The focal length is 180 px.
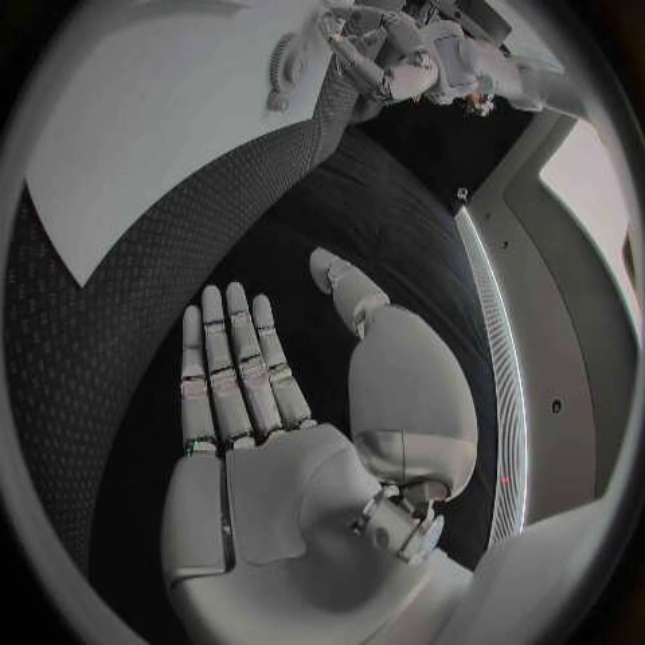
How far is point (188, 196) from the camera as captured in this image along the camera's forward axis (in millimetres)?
128

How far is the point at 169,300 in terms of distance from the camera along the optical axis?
167 millimetres

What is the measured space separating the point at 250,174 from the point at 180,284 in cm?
14.8

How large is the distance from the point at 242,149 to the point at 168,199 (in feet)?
0.33

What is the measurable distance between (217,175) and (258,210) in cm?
14.8

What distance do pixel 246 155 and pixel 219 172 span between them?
46mm

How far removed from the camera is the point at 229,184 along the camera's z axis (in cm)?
17.7

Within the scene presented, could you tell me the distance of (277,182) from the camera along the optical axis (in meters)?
0.30

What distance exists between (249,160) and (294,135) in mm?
125

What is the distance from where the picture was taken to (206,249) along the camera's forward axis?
19.9 cm

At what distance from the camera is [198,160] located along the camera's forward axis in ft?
0.37

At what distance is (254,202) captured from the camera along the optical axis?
10.31 inches

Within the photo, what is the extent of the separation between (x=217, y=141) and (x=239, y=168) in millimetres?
60

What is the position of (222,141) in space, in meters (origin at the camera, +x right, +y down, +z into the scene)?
(-0.092, -0.138, 0.126)

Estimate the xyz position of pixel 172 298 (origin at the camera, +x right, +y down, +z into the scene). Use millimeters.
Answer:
(-172, -21, 172)

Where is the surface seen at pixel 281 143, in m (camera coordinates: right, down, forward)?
(-0.058, -0.224, 0.228)

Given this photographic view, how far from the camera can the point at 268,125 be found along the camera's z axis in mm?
172

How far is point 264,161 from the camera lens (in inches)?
8.54
